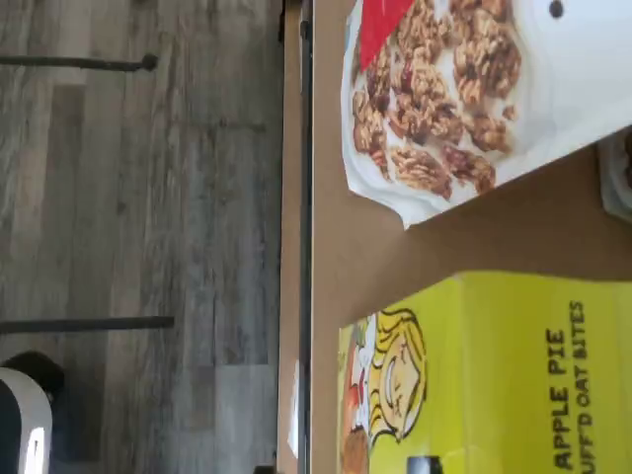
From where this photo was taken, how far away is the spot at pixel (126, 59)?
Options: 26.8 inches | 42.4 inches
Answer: 42.4 inches
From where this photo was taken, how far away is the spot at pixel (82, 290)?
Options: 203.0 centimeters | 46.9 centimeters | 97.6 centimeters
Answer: 97.6 centimeters
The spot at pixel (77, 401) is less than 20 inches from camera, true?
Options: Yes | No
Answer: No
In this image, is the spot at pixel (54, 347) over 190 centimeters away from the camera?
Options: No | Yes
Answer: No
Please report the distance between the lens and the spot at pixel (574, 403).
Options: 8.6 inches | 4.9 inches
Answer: 4.9 inches
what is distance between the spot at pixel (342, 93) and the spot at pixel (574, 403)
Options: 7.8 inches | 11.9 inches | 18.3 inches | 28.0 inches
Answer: 7.8 inches
